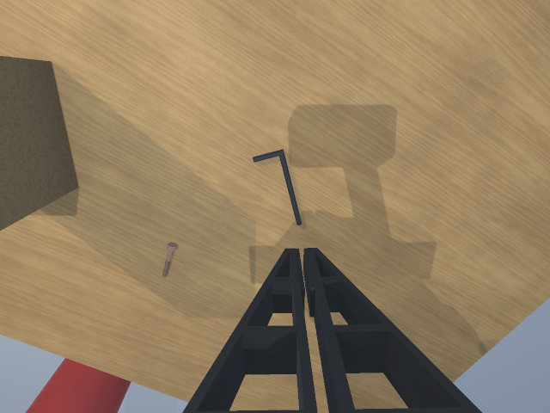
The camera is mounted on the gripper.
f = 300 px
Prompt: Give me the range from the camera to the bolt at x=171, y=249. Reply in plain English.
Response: Relative to the camera, the bolt at x=171, y=249 sits at a depth of 24.4 cm.

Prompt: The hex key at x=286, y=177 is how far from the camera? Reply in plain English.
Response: Measured from the camera, the hex key at x=286, y=177 is 22.9 cm away.

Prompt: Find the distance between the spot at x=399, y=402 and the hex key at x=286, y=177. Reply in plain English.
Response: The straight-line distance between the spot at x=399, y=402 and the hex key at x=286, y=177 is 29.2 cm.

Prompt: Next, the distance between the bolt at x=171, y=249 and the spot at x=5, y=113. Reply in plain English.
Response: As the crow flies, the bolt at x=171, y=249 to the spot at x=5, y=113 is 13.3 cm.

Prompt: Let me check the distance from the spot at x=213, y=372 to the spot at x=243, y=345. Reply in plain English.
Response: Straight-line distance, the spot at x=213, y=372 to the spot at x=243, y=345: 1.4 cm.

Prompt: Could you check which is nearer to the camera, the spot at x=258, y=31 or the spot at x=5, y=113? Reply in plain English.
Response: Of the spot at x=258, y=31 and the spot at x=5, y=113, the shallower in depth is the spot at x=5, y=113.

